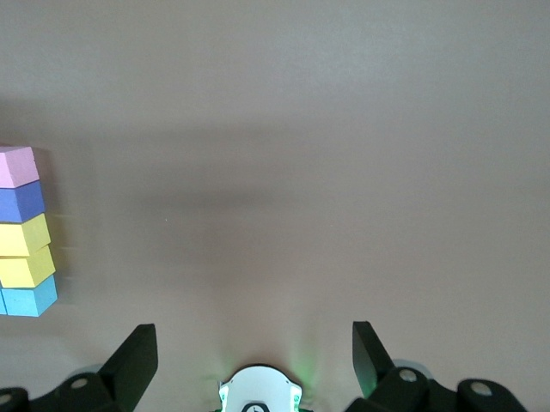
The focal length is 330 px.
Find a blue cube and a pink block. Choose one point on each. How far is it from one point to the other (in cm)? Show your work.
Blue cube: pixel (21, 203), depth ≈ 57.0 cm
Pink block: pixel (18, 166), depth ≈ 56.0 cm
Gap in the image plane ≈ 6.3 cm
Depth gap = 57.0 − 56.0 = 1.0 cm
Distance = √(gap in the image plane² + depth gap²) = √(6.3² + 1.0²) = 6.4 cm
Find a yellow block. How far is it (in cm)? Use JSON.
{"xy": [21, 239], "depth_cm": 58.7}
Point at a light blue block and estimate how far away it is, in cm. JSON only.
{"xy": [23, 302], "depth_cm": 63.3}
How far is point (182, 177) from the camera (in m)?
0.599
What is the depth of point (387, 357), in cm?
11.7
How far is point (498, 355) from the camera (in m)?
0.715
